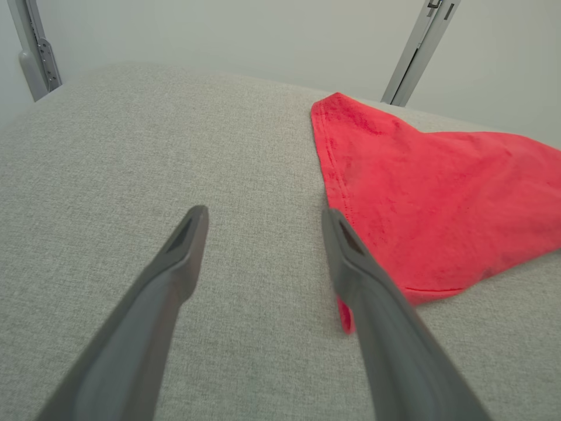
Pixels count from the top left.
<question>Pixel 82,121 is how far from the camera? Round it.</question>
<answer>28 cm</answer>
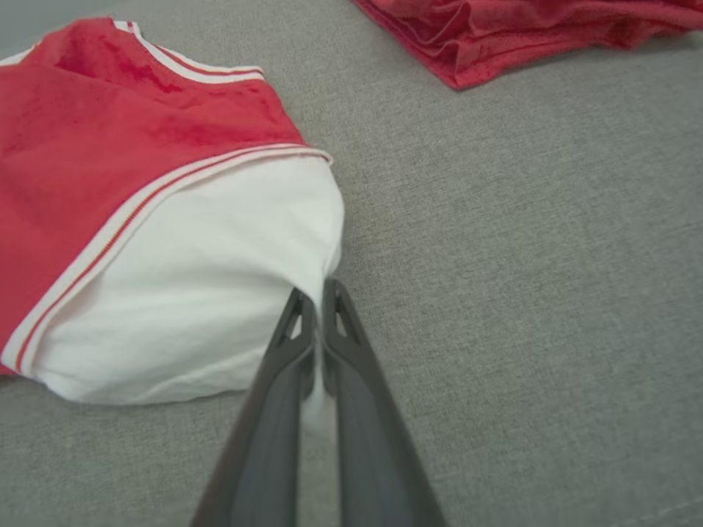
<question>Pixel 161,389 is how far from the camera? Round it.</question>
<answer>12 cm</answer>
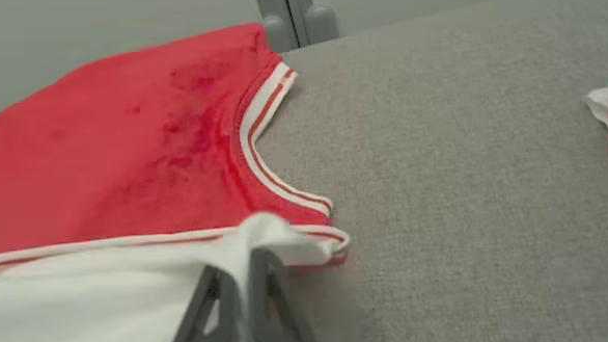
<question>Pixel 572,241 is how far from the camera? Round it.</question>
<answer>22 cm</answer>
